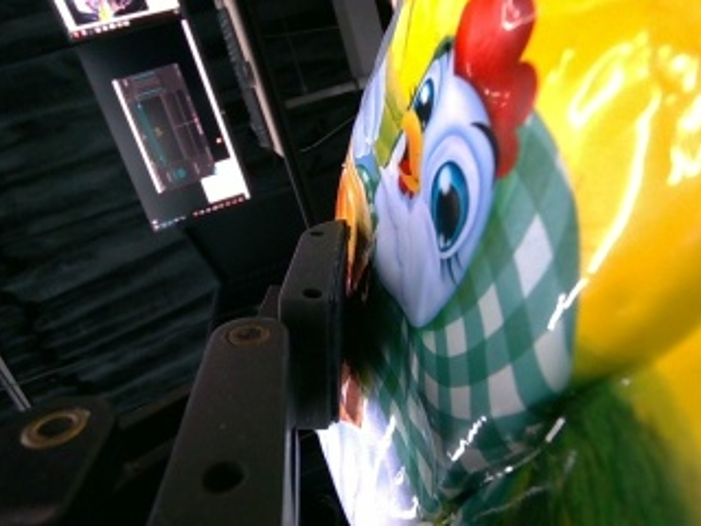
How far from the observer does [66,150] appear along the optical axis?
199.6 centimetres

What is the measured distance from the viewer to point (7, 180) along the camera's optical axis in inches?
79.30

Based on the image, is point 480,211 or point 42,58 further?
point 42,58

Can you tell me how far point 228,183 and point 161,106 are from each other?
0.322 m

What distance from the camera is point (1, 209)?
2048 millimetres

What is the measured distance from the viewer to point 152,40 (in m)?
1.540

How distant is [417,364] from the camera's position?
0.084 meters

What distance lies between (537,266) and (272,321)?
0.165 ft

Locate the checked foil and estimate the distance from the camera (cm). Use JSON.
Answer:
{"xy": [489, 286], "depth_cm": 6.5}

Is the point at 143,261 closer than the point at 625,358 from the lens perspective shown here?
No

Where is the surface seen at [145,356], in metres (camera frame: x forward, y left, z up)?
(2.324, 0.968, -0.443)

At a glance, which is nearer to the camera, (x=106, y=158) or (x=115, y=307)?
(x=106, y=158)

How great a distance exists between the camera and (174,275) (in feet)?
7.250

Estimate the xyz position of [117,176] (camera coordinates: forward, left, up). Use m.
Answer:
(2.047, 0.968, 0.361)

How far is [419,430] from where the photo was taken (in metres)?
0.084

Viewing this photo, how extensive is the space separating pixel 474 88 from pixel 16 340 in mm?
2668

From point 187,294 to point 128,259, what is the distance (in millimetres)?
292

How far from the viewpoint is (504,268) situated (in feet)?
0.202
